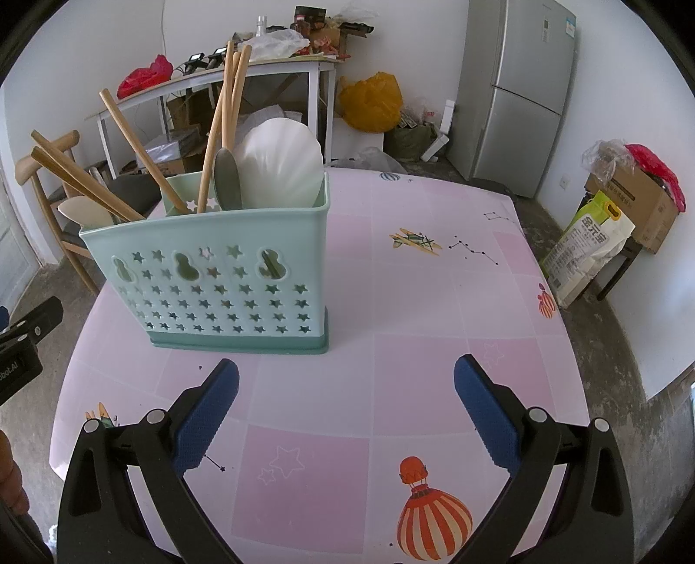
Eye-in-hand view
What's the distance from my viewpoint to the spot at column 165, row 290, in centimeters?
16

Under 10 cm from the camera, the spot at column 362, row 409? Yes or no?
no

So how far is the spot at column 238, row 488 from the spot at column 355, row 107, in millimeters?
1760

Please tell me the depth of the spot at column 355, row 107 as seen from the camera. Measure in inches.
54

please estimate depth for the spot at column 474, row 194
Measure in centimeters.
48

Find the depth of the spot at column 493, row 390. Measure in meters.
0.08

